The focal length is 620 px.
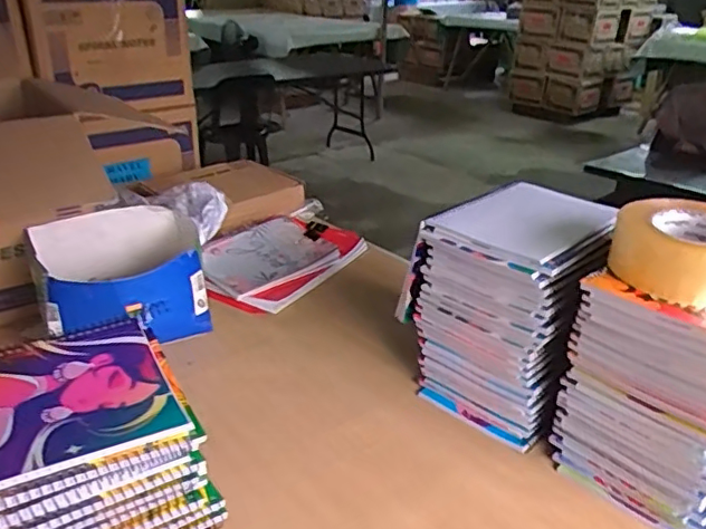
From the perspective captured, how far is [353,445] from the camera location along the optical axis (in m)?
0.708

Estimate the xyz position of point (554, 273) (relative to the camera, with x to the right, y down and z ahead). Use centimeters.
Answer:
(20.4, 1.0, 63.2)

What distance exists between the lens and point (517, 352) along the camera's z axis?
2.244 ft

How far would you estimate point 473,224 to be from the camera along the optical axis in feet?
2.344

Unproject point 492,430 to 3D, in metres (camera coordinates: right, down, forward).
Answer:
(0.167, 0.200, 0.751)

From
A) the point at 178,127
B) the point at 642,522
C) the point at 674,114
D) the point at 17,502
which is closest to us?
the point at 17,502

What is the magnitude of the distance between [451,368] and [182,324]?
1.317ft

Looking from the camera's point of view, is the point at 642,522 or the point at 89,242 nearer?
the point at 642,522

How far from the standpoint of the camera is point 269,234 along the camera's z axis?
1.195 metres

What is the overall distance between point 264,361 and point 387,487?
27.5cm

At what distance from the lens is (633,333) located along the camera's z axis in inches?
22.72

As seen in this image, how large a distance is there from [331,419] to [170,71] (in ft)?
3.884

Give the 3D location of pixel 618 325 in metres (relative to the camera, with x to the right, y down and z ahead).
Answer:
(0.248, 0.057, 0.585)

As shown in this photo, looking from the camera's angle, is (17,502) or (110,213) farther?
(110,213)

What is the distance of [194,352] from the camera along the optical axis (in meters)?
0.900

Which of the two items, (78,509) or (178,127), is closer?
(78,509)

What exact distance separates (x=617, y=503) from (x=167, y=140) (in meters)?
1.339

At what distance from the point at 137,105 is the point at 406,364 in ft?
3.470

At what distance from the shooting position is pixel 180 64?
1614 mm

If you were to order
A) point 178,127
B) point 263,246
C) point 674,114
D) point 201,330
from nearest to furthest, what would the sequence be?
point 201,330
point 263,246
point 178,127
point 674,114

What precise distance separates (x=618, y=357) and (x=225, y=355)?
20.58 inches

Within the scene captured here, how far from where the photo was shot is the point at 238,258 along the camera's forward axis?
1129mm

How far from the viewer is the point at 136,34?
1526mm
